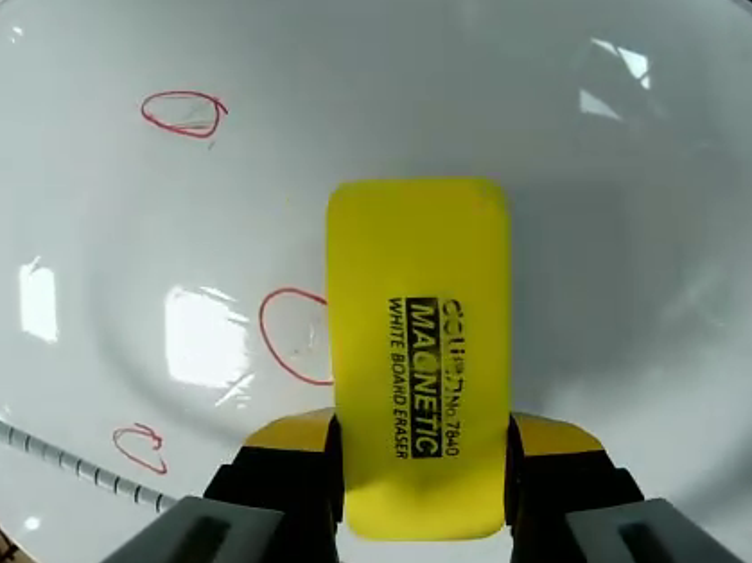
Question: What width must the gripper clear to close on the yellow eraser seen at (417, 248)?
[A] 20 mm
[B] 43 mm
Answer: [B]

Question: In this picture, how far from the camera is the small red trace seen at (209, 110)?
[A] 133 mm
[B] 63 mm
Answer: [A]

Question: Which is nearer to us in this shot, the yellow eraser seen at (417, 248) or the whiteboard seen at (340, 33)?
[A] the whiteboard
[B] the yellow eraser
Answer: [B]

